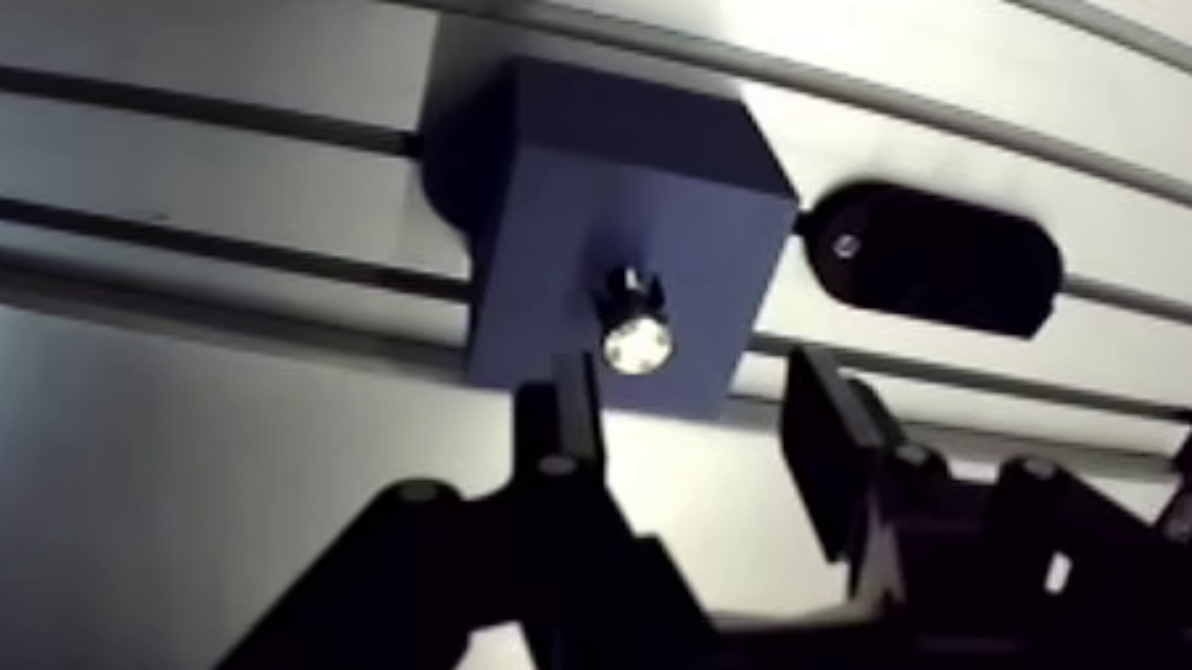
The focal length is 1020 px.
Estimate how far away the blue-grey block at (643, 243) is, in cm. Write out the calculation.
Real span ≈ 7.6 cm
Endpoints: (489, 219), (773, 264)
Apparent span = √((773 − 489)² + (264 − 219)²) = 288 px
Depth = focal length × real span / apparent span = 1020 × 7.6 / 288 = 26.9 cm
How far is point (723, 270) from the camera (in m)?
0.263
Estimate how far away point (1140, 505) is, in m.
0.395
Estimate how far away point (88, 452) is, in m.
0.371
